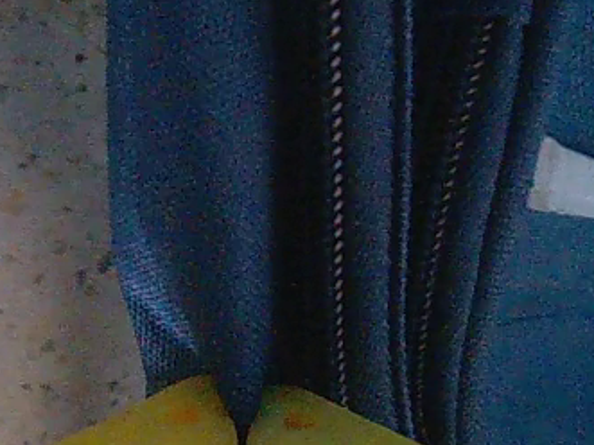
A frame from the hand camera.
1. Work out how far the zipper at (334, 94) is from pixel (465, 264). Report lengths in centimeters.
6.0 cm
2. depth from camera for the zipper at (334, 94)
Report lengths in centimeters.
9.0 cm
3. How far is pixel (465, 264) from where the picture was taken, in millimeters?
138 mm
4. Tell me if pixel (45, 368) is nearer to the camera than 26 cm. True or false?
true
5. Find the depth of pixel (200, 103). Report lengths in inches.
3.2 in
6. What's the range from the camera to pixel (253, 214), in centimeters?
8.4 cm
